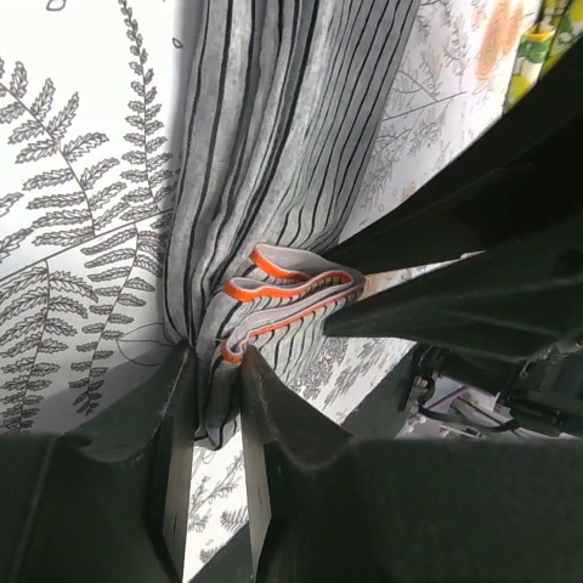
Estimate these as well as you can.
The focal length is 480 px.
The range from the camera to the striped cloth at x=292, y=79 is 124mm.
Compared with the jaws, the striped cloth at x=292, y=79 is off to the right.
